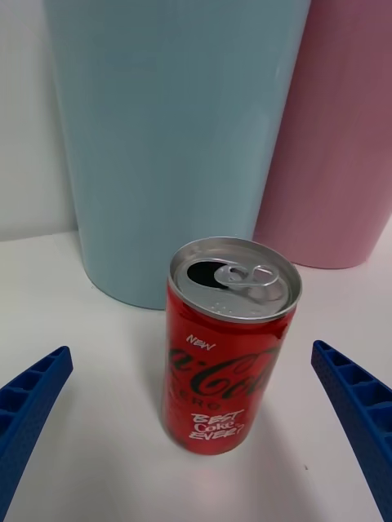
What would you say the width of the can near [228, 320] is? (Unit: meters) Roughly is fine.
Approx. 0.05m
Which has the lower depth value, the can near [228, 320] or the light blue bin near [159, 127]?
The can
